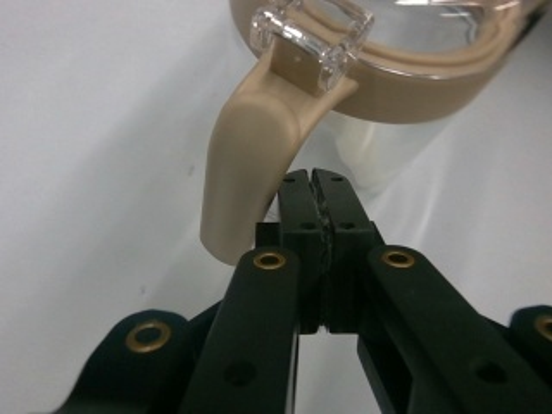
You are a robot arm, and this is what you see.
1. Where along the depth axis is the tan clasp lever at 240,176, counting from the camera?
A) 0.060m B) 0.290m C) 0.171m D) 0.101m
D
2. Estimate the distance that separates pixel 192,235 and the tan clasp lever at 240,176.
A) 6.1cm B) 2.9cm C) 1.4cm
A
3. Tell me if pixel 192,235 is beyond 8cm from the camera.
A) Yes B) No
A
